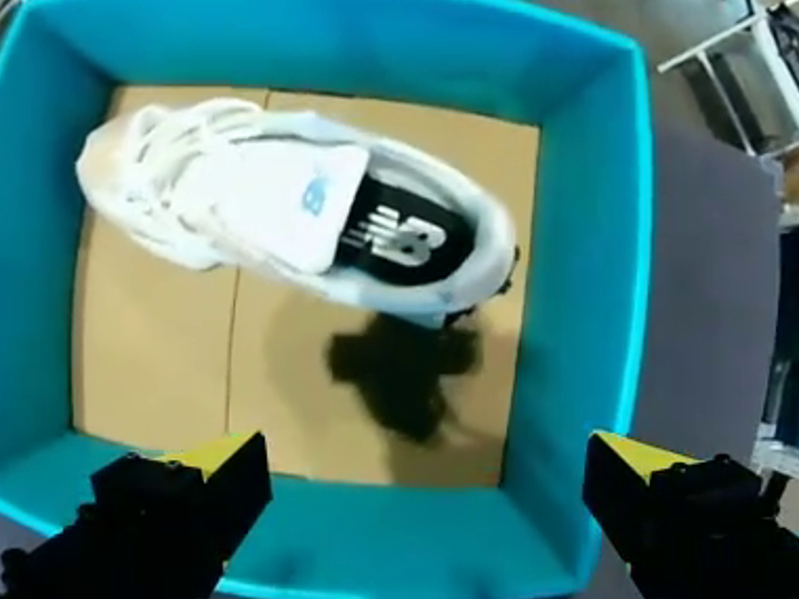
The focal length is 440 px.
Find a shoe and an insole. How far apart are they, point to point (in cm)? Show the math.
Shoe: pixel (308, 200), depth ≈ 19.7 cm
Insole: pixel (402, 238), depth ≈ 26.8 cm
Difference across the image ≈ 4.2 cm
Depth difference = 26.8 - 19.7 = 7.1 cm
Distance = sqrt(difference across the image^2 + depth difference^2) = sqrt(4.2^2 + 7.1^2) = 8.2 cm
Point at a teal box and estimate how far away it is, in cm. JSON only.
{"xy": [276, 28], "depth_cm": 21.5}
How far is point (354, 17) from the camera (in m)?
0.206
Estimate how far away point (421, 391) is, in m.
0.310
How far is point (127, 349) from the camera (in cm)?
27.3
